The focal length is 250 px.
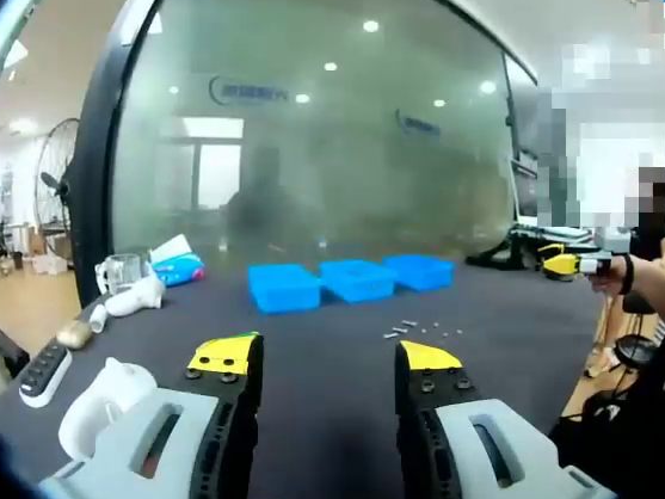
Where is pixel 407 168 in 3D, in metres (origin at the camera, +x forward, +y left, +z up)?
(0.864, -0.275, 0.292)

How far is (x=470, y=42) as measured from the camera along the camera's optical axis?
95.5cm

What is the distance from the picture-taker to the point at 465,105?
0.962 metres

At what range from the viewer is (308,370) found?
11.12 inches

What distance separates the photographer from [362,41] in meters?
0.736

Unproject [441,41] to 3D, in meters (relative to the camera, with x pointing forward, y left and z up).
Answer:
(0.875, -0.561, 1.056)

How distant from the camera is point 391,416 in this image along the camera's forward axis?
7.71 inches

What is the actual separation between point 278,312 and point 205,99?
62.6 centimetres

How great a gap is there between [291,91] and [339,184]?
0.340 metres

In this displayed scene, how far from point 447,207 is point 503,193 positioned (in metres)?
0.510

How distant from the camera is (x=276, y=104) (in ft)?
2.175

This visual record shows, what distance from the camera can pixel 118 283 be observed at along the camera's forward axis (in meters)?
0.371

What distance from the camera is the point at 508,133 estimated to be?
1136 mm

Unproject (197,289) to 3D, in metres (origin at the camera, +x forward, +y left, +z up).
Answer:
(0.569, 0.339, -0.104)

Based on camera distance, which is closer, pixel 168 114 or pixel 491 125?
pixel 168 114

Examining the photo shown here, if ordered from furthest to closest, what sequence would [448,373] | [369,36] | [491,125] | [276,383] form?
[491,125], [369,36], [276,383], [448,373]

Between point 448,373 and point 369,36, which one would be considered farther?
point 369,36

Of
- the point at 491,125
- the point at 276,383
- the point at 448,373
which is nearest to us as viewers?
the point at 448,373

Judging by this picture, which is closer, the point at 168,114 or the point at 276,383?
the point at 276,383

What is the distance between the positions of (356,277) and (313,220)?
290 mm

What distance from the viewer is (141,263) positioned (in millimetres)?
452

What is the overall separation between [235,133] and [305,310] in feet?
1.712

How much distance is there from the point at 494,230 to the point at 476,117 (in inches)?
23.37
